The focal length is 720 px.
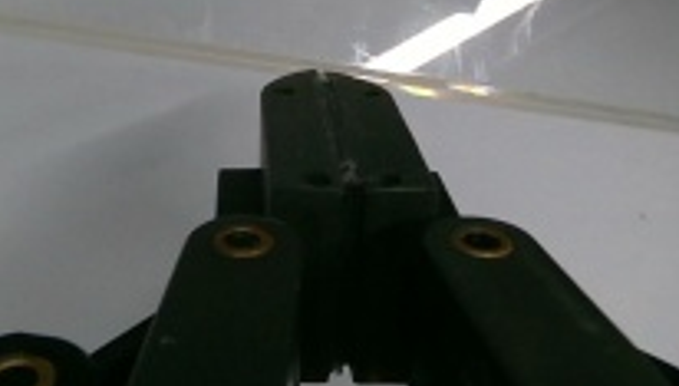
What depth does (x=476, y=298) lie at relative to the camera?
0.225 ft

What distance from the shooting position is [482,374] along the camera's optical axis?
6.5 cm

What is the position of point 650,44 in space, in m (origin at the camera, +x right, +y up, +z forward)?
(0.076, 0.037, 0.181)

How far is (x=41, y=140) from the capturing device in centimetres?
11.6

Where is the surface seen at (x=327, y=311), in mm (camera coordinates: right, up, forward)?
(-2, -14, 84)

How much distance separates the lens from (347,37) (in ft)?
0.483

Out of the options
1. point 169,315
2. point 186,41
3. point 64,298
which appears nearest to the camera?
point 169,315

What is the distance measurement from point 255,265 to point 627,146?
12.3 cm

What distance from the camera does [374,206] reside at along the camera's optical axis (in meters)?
0.081

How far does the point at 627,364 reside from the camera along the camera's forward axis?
0.203ft

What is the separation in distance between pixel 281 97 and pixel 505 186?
6.6 cm

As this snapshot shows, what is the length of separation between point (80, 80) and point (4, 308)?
1.61 inches

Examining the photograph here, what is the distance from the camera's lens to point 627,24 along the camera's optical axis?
0.180m

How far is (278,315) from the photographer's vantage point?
0.210ft

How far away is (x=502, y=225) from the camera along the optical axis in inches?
3.12

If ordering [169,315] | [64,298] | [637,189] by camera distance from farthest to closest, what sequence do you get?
[637,189], [64,298], [169,315]

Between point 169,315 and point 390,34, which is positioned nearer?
point 169,315

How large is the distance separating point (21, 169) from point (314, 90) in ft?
0.169

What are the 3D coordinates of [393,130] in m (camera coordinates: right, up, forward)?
(0.007, 0.008, 0.093)

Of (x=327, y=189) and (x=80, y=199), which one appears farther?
(x=80, y=199)

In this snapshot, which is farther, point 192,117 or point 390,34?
point 390,34

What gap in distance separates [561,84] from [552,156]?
19mm

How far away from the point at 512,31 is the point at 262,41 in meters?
0.061
